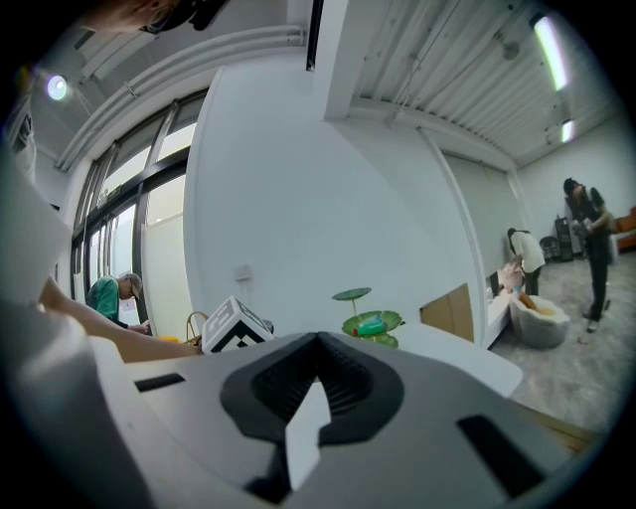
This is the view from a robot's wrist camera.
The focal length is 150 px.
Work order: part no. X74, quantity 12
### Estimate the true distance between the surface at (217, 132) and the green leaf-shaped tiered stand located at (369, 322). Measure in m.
My estimate is 1.702m.

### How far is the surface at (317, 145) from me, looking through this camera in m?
0.998m from the camera.

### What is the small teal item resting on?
The small teal item is resting on a green leaf-shaped stand.

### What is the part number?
Part no. X74

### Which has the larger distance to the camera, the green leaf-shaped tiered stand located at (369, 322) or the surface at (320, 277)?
My answer is the surface at (320, 277).

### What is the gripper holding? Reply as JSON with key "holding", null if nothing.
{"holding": null}

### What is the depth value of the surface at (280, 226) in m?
The surface at (280, 226) sits about 0.881m away.

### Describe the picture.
A fisheye view past a dark gripper shows a white-walled room with a white table, a green leaf-shaped stand, windows on the left and several people in the background.

